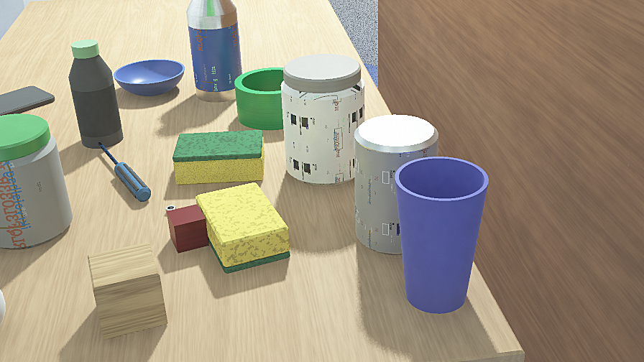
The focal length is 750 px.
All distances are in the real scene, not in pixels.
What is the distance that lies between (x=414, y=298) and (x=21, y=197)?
365 millimetres

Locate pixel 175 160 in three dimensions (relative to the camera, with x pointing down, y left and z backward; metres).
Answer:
(-0.022, 0.155, -0.799)

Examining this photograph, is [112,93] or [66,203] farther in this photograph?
[112,93]

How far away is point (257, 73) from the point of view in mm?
980

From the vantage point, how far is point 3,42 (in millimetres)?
1284

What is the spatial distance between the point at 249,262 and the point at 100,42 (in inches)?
29.00

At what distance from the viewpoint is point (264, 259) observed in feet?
2.215

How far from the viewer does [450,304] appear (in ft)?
1.984

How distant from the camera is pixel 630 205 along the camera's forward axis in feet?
2.132

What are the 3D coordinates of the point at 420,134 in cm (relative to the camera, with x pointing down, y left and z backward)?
(-4.0, -8.5, -65.0)

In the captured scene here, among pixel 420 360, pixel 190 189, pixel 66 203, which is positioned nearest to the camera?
pixel 420 360

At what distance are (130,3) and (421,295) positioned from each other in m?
1.079

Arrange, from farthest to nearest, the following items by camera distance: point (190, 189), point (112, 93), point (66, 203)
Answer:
point (112, 93) > point (190, 189) > point (66, 203)

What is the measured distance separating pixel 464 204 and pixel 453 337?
109 mm

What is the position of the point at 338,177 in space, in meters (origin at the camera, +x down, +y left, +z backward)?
(-0.003, -0.018, -0.793)

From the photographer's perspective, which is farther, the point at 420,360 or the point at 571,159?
the point at 571,159

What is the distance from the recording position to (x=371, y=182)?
2.141 feet

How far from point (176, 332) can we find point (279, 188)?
0.242 m

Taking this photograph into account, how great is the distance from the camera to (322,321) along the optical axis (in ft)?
1.985

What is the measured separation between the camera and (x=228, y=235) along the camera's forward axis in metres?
0.662

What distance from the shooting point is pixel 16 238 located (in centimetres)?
70.1

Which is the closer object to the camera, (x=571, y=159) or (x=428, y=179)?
(x=428, y=179)

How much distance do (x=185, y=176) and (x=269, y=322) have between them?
0.257 m
